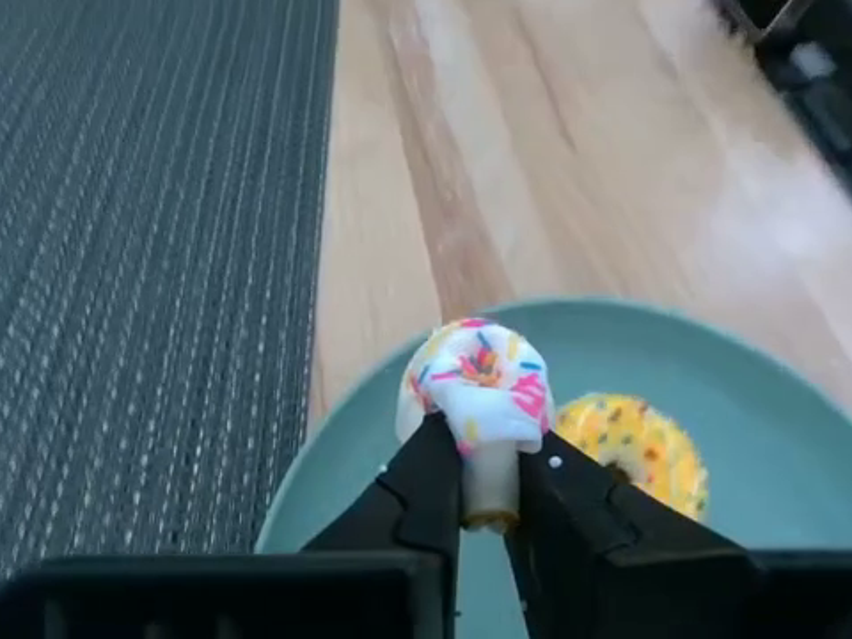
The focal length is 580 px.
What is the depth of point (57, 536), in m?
0.152
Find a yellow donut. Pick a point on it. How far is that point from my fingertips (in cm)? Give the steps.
Where the fingertips would meet: at (471, 426), depth: about 11.0 cm
Yellow donut: at (632, 449), depth: about 15.7 cm
Forward = object depth - fingertip depth = 15.7 - 11.0 = 4.7 cm
Right of the fingertips: about 4.9 cm
Down from the fingertips: about 1.5 cm
Distance = sqrt(forward^2 + right^2 + down^2) = sqrt(4.7^2 + 4.9^2 + 1.5^2) = 7.0 cm
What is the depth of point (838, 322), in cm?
21.8
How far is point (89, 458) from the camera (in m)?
0.163
